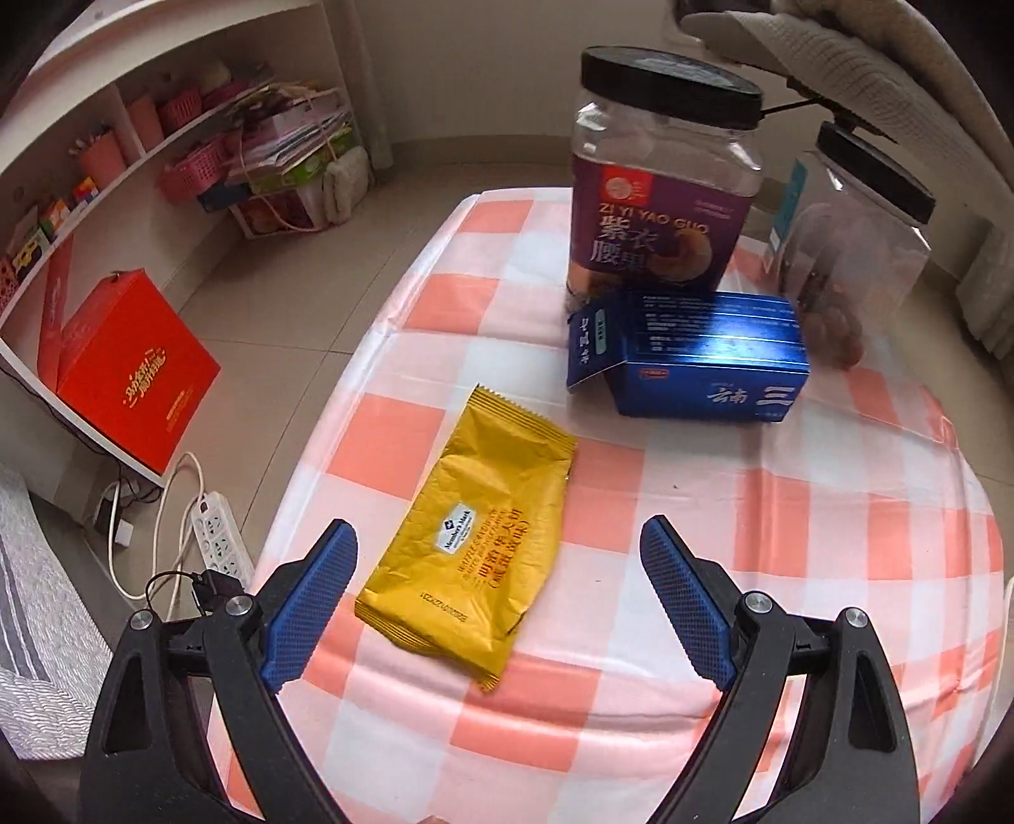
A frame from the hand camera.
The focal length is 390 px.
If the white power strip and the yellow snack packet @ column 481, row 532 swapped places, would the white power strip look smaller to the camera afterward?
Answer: No
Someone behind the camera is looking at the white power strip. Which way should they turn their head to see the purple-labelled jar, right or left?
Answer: Right
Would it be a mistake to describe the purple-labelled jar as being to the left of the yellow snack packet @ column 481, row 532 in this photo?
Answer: Yes
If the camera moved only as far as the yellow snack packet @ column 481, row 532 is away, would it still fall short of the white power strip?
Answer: Yes
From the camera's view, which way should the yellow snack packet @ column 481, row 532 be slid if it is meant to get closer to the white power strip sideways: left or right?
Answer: Left
